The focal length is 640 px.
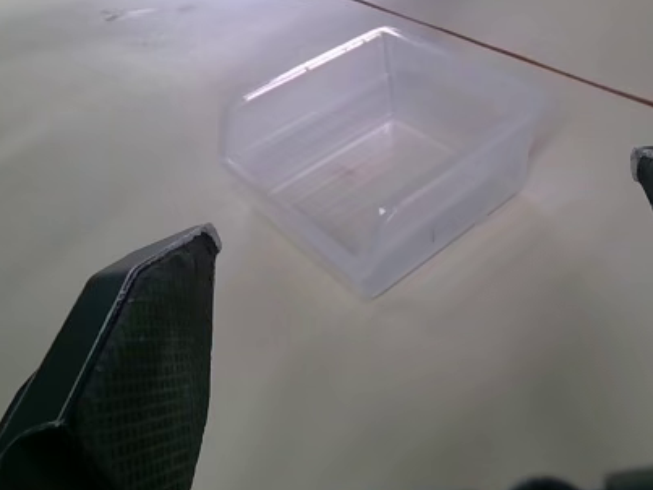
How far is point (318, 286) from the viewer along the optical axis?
0.220 metres

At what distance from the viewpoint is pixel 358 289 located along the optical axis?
0.218m

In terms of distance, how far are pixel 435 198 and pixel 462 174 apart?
0.016 meters

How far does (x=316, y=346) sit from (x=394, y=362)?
0.025 metres

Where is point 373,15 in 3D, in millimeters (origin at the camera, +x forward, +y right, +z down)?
(375, 29, -139)

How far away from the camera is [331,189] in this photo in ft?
0.838

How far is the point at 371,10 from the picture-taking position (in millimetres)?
382

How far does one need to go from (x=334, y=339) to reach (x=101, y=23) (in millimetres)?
289

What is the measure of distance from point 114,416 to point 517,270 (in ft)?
0.581

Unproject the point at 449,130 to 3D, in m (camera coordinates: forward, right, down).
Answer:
(0.277, 0.055, -0.051)

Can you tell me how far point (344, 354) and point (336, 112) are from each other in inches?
5.19

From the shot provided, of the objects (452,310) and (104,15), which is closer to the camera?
(452,310)

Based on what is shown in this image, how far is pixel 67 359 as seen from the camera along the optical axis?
0.069 m

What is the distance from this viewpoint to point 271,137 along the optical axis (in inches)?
11.14

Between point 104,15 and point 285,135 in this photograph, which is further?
point 104,15

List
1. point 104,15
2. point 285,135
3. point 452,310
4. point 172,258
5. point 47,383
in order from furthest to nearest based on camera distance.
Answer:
1. point 104,15
2. point 285,135
3. point 452,310
4. point 172,258
5. point 47,383

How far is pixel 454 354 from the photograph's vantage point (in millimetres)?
198

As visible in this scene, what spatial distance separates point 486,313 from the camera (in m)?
0.209

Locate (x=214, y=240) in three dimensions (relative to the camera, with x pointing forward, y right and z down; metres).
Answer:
(0.107, -0.018, -0.001)

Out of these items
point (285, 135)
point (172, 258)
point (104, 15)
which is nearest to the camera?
point (172, 258)

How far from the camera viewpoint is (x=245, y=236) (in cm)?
24.0

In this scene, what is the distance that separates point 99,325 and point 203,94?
0.860 feet
